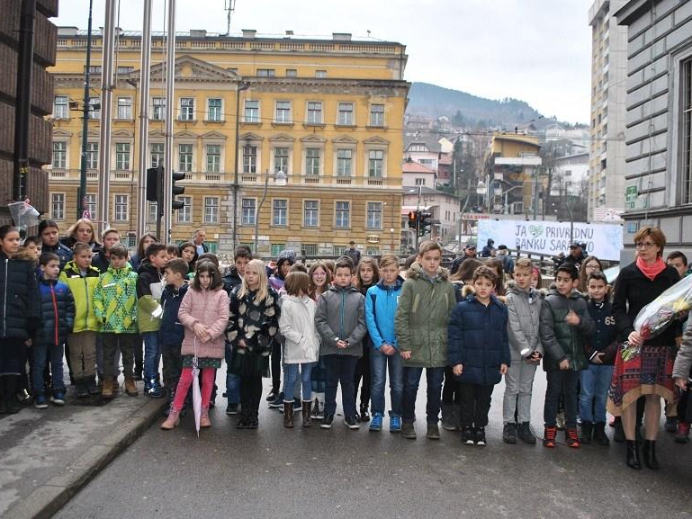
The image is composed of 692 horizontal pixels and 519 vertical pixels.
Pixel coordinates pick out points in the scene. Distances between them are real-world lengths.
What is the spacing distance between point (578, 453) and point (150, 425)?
463cm

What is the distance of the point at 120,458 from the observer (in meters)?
6.66

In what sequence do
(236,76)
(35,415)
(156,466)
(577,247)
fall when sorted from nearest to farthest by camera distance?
(156,466) → (35,415) → (577,247) → (236,76)

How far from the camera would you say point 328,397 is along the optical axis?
809cm

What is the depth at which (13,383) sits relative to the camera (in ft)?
25.5

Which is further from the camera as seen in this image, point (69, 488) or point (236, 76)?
point (236, 76)

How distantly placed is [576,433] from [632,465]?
2.70 ft

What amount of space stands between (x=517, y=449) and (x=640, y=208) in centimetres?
1252

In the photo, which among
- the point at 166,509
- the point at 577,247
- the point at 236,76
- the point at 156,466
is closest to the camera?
the point at 166,509

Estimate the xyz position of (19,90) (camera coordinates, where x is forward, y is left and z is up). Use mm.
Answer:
(8711, 4035, 2090)

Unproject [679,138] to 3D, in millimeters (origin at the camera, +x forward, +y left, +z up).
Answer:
(16238, -7758, 2823)

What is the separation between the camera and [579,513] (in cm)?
558

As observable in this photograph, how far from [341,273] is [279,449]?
2.08m

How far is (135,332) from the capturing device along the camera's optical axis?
28.7ft

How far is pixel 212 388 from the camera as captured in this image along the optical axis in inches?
333

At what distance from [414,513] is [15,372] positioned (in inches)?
189

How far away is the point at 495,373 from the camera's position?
24.4 ft

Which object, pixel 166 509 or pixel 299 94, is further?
pixel 299 94

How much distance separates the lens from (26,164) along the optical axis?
29.1ft

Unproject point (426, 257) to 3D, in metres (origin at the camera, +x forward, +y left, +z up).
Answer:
(7.85, -0.91, 0.02)

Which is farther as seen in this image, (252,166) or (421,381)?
(252,166)

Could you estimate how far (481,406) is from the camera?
296 inches

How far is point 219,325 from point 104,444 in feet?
5.71
